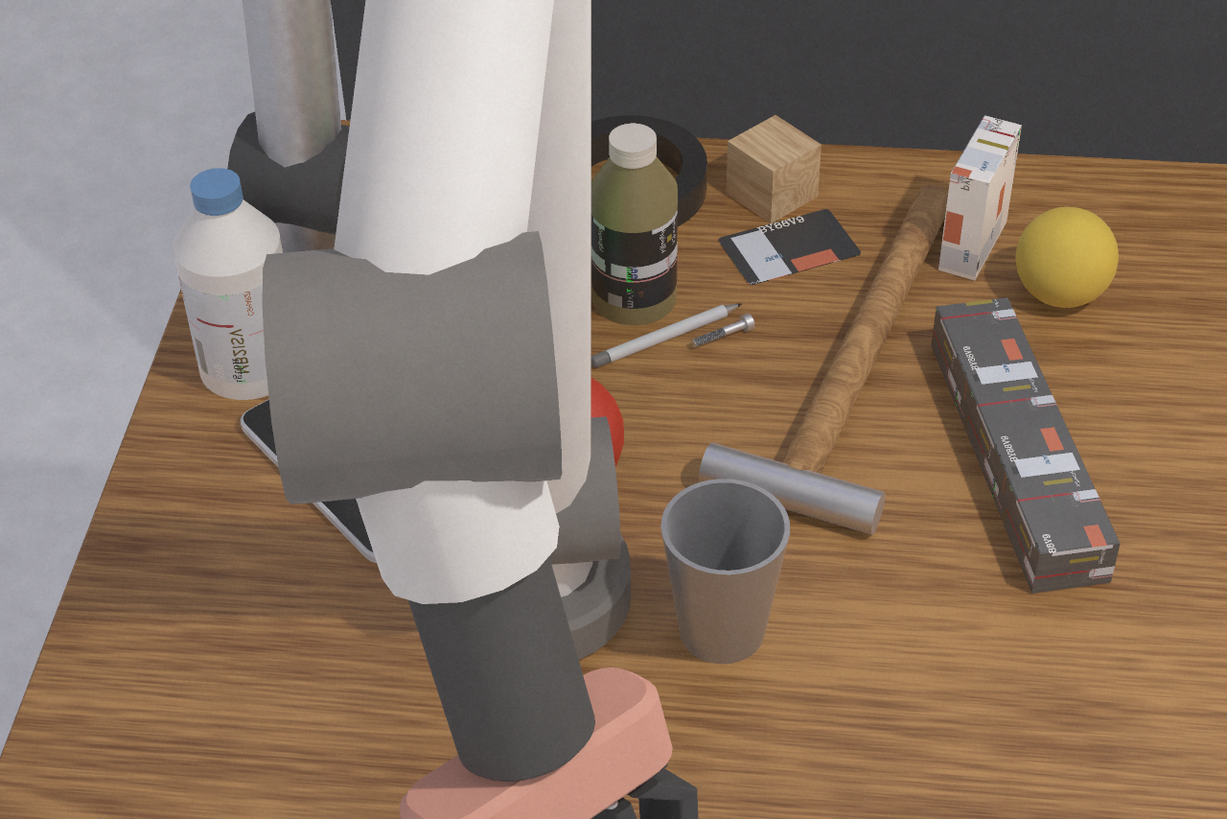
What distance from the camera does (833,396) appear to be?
126.3cm

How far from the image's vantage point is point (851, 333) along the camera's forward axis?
1.307 m

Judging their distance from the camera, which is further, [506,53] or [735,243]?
[735,243]

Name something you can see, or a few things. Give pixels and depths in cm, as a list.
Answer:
- cube [773,169]: 139.3 cm

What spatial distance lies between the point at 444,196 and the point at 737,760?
556 mm

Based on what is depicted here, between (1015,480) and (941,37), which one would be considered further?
(941,37)

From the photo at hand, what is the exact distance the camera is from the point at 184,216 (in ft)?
9.364

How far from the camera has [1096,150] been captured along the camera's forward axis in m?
1.841

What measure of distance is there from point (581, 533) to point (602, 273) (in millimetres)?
289

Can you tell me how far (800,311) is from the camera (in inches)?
53.47

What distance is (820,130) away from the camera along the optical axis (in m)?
1.857

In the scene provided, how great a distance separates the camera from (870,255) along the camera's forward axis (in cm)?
139.8

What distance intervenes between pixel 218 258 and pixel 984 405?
477mm

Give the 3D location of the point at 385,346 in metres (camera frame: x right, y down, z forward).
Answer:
(-0.068, -0.019, 0.605)

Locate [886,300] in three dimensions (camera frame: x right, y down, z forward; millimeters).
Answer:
(179, -71, 1327)

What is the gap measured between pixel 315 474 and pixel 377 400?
0.032m

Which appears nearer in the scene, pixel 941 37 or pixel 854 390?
pixel 854 390

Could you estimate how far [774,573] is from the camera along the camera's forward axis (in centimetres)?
109.7
